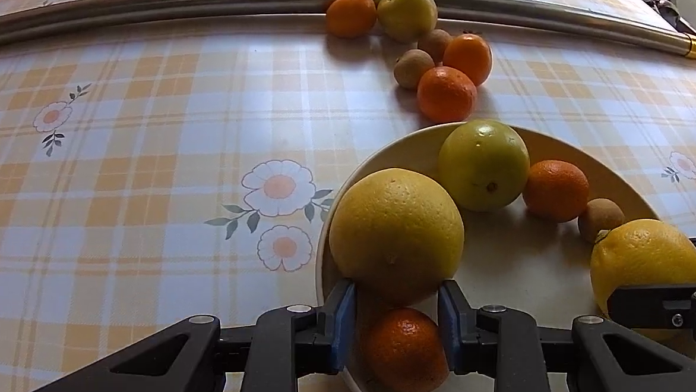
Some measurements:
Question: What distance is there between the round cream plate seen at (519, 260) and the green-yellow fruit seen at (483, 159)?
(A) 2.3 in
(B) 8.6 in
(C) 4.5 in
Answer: (A)

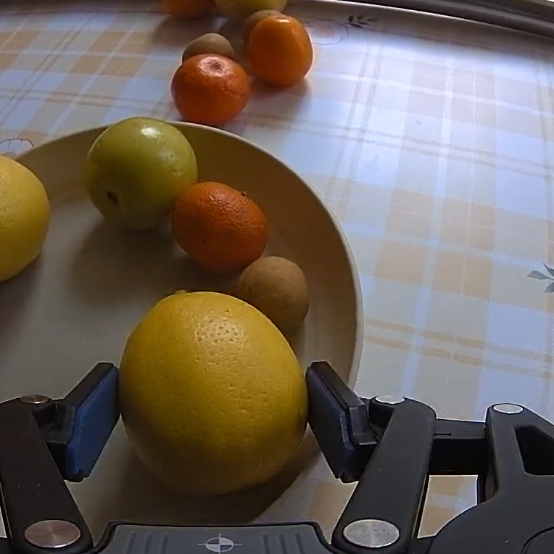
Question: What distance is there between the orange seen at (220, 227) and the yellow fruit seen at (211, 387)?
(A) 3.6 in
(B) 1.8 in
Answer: (A)

